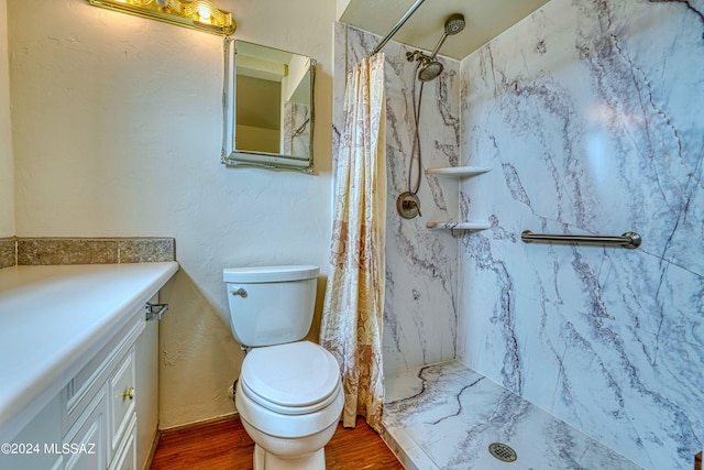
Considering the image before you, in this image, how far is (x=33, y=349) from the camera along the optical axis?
42 cm

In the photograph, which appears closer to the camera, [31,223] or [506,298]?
[31,223]

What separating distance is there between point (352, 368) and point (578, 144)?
4.74 ft

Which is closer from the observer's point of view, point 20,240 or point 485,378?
point 20,240

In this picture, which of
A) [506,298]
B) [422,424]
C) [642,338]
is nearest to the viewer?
[642,338]

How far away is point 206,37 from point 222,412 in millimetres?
1772

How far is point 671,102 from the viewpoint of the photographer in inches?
42.4

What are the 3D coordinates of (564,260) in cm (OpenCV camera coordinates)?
(100, 12, 140)

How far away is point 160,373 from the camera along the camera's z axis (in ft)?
4.37

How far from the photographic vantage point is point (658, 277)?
111 centimetres

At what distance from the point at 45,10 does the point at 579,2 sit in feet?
7.32

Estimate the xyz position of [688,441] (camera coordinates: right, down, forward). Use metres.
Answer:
(1.16, 0.71, 1.03)

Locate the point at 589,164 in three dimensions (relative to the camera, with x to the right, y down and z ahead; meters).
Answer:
(1.04, -0.31, 1.30)

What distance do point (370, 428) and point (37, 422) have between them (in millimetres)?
1313

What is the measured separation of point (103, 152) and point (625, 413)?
2.36 m

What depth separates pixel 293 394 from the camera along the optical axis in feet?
3.02

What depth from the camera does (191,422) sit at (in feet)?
4.57

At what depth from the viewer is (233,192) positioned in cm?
143

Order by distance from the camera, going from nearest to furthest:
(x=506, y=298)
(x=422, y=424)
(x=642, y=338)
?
(x=642, y=338) → (x=422, y=424) → (x=506, y=298)

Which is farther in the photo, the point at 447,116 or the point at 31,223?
the point at 447,116

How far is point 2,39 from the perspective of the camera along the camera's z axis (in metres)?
1.10

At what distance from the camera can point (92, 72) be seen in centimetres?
121

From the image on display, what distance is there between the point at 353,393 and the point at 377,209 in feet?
2.87
